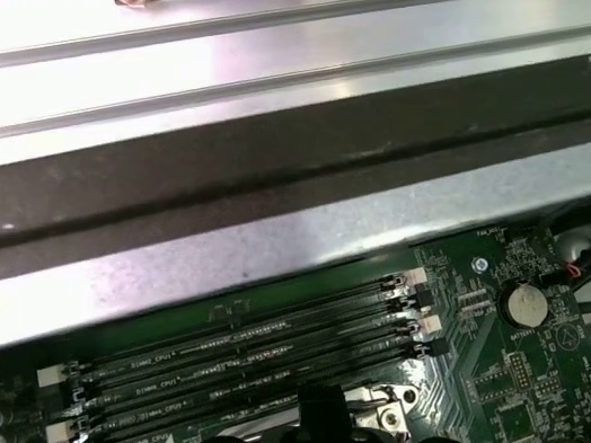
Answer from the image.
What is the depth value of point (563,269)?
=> 216 mm
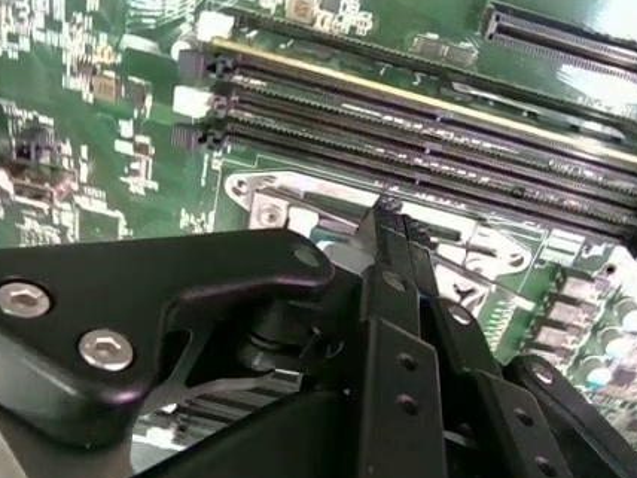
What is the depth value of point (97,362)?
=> 69 mm
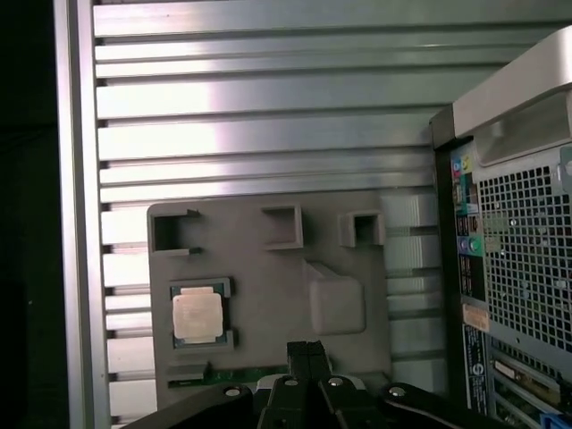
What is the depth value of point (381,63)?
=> 345 mm
